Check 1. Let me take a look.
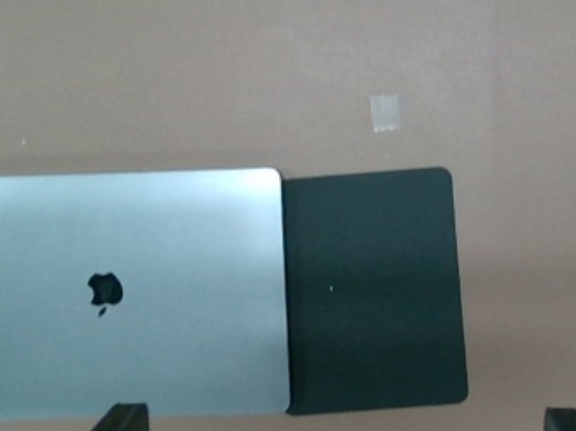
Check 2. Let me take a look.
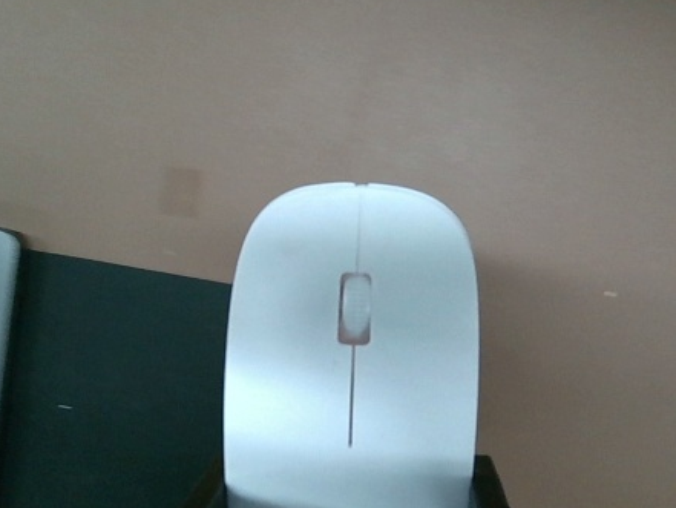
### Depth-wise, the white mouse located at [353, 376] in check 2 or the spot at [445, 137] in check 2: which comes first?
white mouse located at [353, 376] in check 2

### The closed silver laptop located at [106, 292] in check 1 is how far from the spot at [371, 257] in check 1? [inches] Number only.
9.0

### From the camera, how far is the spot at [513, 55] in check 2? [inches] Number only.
13.2

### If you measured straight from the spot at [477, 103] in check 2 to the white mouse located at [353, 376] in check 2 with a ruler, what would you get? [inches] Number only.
9.8

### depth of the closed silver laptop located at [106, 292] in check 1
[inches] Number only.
23.7

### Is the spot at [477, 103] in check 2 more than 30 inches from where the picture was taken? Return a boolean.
false

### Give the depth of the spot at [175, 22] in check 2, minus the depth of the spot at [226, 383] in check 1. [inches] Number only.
-9.2

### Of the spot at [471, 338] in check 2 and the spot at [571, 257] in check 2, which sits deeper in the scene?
spot at [571, 257] in check 2

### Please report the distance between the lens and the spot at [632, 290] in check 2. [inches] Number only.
13.3

